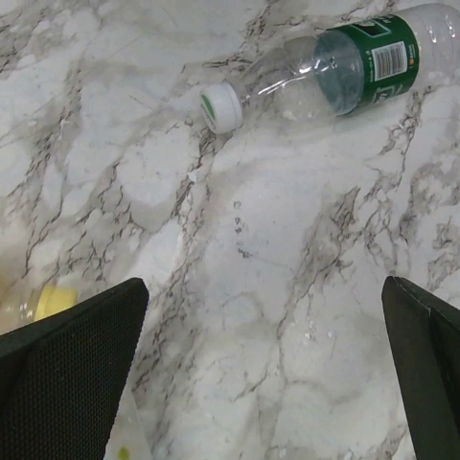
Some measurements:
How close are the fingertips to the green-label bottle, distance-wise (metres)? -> Approx. 0.209 m.
